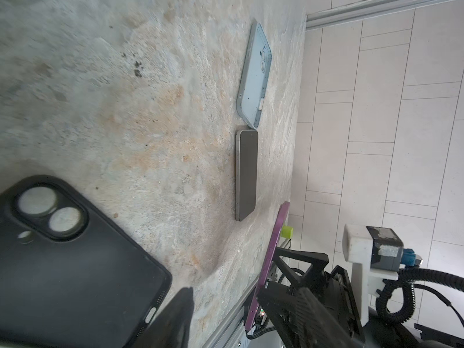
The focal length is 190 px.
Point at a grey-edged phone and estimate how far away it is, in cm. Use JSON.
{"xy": [246, 135], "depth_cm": 31.8}
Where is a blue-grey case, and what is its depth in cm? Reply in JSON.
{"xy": [250, 98], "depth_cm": 33.5}
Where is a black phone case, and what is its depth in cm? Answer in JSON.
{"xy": [72, 290], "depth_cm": 13.3}
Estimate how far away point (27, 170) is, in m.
0.108
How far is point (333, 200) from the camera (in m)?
0.708
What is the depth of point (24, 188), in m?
0.107
